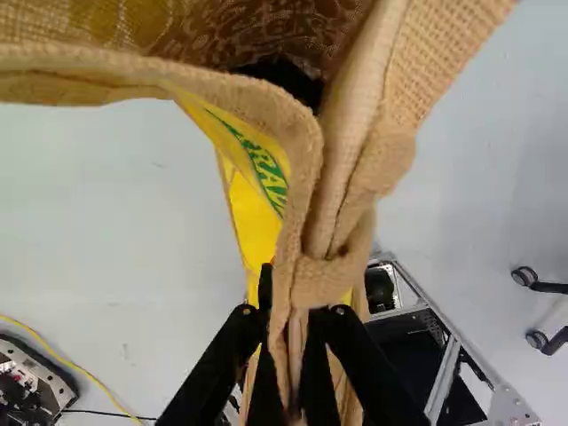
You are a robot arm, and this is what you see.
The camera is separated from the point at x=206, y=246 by 79.3 cm.
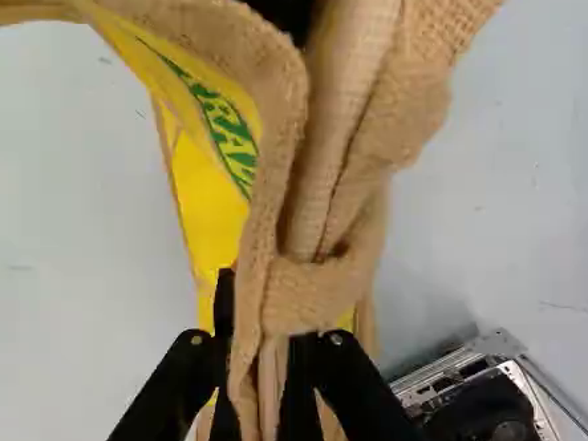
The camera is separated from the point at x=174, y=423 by 10.5 cm.
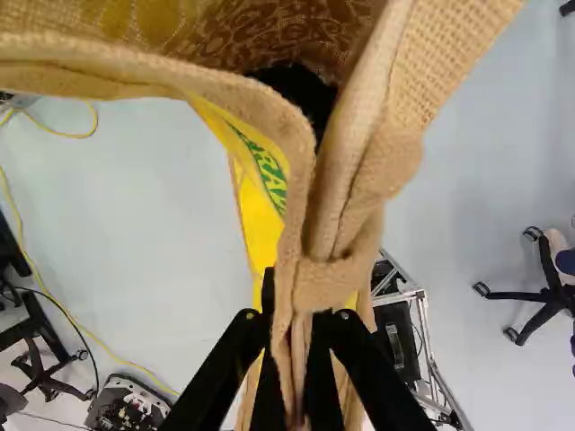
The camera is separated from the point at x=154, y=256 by 124.6 cm.
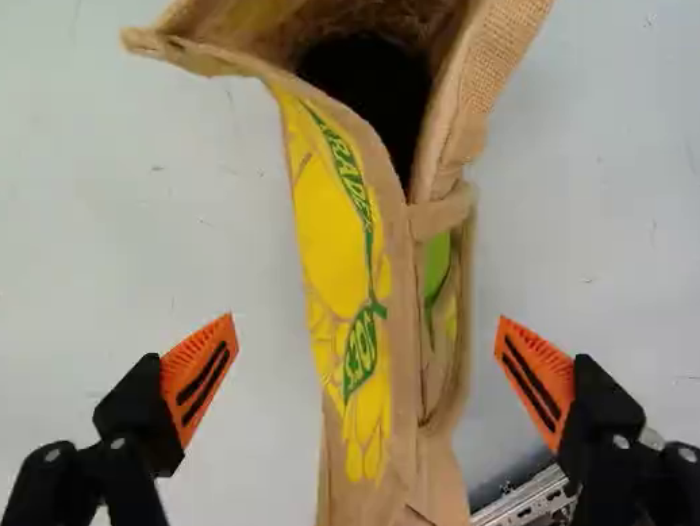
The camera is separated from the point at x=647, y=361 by 48.0 cm.
